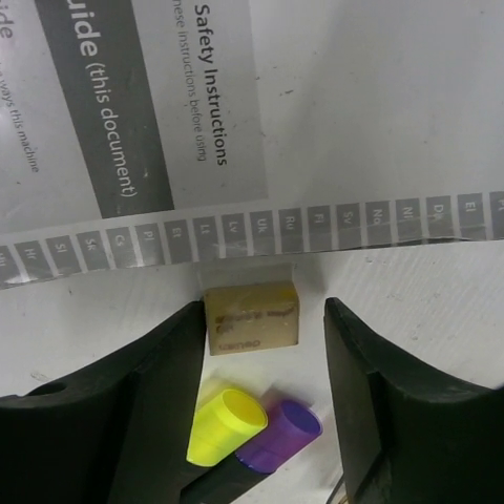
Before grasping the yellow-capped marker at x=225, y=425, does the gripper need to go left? yes
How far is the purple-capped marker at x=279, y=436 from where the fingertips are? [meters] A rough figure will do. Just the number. 0.06
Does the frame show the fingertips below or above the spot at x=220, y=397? above
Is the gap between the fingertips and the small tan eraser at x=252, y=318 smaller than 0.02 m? yes
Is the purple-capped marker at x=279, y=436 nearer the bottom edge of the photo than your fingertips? yes
